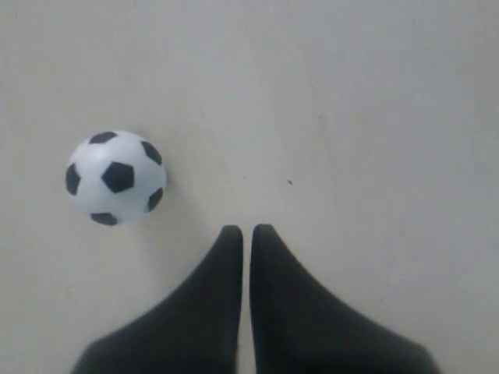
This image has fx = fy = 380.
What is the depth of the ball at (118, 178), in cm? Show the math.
True span ~ 3.4 cm
Edge pixels: (82, 142), (150, 210)
Span in pixels = sqrt((150 - 82)**2 + (210 - 142)**2) = 96 px
Distance from the camera = focal length * true span / span in pixels = 380 * 3.4 / 96 = 13.5 cm
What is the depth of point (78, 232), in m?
0.188
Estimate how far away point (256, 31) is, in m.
0.132
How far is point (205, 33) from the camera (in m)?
0.137
